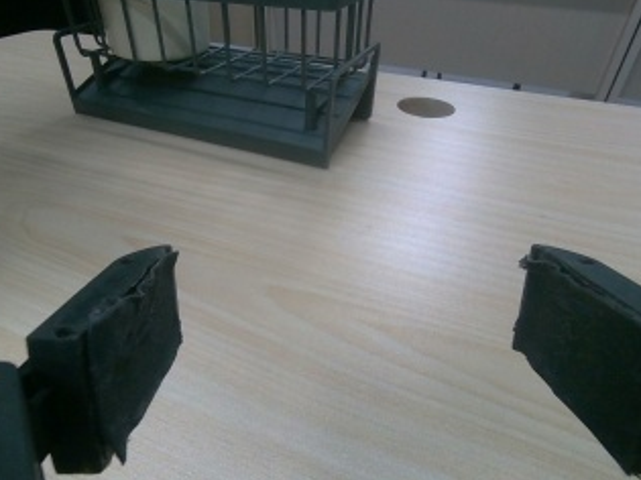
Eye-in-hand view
Input: depth from camera for the surface at (306, 462)
Output: 13.9 cm
Input: Depth of the surface at (477, 228) from the viewer?
Output: 24.4 cm
Input: Estimate how far from the lens the cup near (141, 25) is.
Output: 30.2 cm
